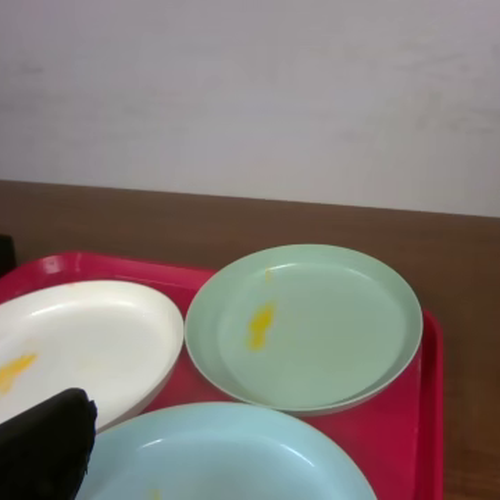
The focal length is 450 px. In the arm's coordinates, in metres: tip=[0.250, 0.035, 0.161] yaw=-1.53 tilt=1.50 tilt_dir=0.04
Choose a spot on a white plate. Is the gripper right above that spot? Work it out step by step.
White plate: at (46, 353)
Spot straight below the gripper: below the picture
Error right in the picture: about -0.209 m
Error up in the picture: about 0.206 m
Picture right, in the arm's axes = (cos(yaw), sin(yaw)) = (cos(-1.53), sin(-1.53)) = (0.041, -0.999)
Picture up, in the arm's axes = (-sin(yaw), cos(yaw)) = (0.999, 0.041)
Move = error right * picture right + error up * picture up = -0.209 * (0.041, -0.999) + 0.206 * (0.999, 0.041) = (0.197, 0.217) m
New position = tip + move = (0.250, 0.035) + (0.197, 0.217) = (0.447, 0.252) m
Distance to move = sqrt(0.197^2 + 0.217^2) = 0.293 m
Lined up (within 0.02 m)? 0.293 >= 0.02, so no
